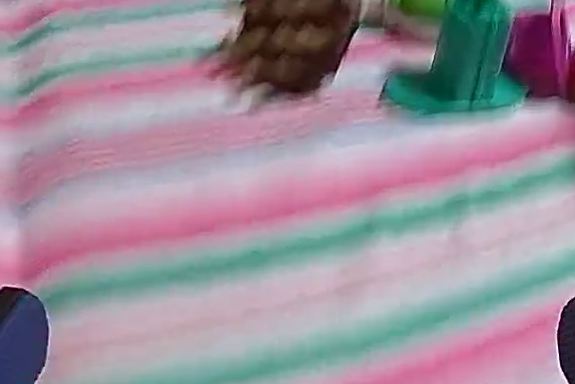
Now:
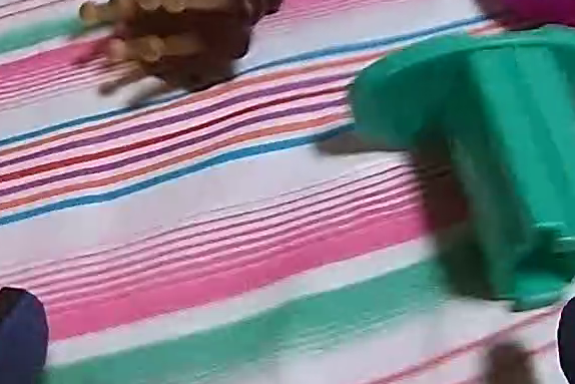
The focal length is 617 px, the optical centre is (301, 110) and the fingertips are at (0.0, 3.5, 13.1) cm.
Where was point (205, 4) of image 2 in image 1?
[313, 44]
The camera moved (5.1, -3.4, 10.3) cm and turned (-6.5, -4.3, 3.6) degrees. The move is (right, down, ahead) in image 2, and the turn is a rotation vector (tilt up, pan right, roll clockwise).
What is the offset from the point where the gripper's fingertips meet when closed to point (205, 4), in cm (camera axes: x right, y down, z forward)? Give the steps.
In image 1: (313, 44)
Lens distortion: small
Corrected for the turn = (313, 44) rotated by (6.5, 4.3, -3.6) degrees = (354, -31)
Parallax in x = 354 - 205 = 149 px
Pixels from centre = 354 - 301 = 53 px
Depth = (focal length * move right - pixels from centre * move ahead) / parallax = (617 * 5.1 - 53 * 10.3) / 149 = (3146.7 - 545.9) / 149 = 2600.8 / 149 = 17.5 cm
Right of the camera = (x - centre x) * depth / focal length = (205 - 301) * 17.5 / 617 = -2.7 cm
Down from the camera = (y - centre y) * depth / focal length = (4 - 110) * 17.5 / 617 = -3.0 cm
From the fingertips = (right, down, depth) - fingertips = (-2.7, -3.0, 17.5) - (0.0, 3.5, 13.1) = (-2.7, -6.5, 4.4) cm
Between the fingers? no
